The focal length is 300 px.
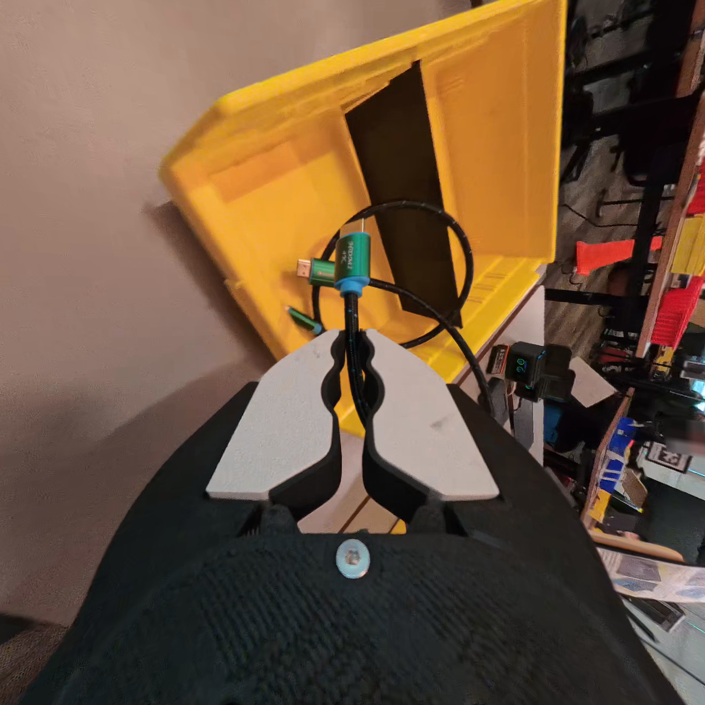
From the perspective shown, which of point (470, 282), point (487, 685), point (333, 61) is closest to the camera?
point (487, 685)

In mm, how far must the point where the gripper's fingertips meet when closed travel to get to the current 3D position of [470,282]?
149

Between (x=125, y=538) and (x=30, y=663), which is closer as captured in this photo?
(x=125, y=538)

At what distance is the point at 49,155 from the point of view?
0.476ft

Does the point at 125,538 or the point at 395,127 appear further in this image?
the point at 395,127

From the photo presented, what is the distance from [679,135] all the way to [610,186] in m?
2.378

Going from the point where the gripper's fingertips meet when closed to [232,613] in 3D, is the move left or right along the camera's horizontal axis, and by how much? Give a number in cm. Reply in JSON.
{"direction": "left", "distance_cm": 1.8}

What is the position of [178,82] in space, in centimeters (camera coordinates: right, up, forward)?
(-9.9, 15.3, 16.8)

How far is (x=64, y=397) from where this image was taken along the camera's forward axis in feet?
0.564

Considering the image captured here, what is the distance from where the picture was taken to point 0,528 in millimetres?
169

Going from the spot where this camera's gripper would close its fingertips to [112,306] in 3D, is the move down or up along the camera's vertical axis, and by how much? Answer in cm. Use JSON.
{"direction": "up", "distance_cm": 1.9}

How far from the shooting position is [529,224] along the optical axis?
31.2 cm

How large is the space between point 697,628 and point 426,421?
7747 mm

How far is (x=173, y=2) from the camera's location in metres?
0.158

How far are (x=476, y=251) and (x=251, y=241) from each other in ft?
0.904

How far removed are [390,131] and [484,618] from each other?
0.839 feet

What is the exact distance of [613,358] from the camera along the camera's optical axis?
444.6 centimetres

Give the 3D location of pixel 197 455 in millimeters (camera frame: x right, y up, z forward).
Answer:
(-38, -25, 72)

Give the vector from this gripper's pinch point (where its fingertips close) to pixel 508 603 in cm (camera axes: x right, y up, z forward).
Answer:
(2.3, -4.6, -10.0)

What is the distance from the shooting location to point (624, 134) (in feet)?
5.007

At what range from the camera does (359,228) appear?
145 millimetres

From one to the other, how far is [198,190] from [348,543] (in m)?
0.163

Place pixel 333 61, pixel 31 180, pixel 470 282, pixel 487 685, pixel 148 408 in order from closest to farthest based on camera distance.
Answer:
pixel 487 685
pixel 333 61
pixel 31 180
pixel 148 408
pixel 470 282

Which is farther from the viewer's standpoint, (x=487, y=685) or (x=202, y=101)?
(x=202, y=101)

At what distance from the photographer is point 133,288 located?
17.9cm

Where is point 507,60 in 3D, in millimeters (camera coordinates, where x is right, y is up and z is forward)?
(127, 239, 242)

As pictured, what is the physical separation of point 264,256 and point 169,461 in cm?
18.1
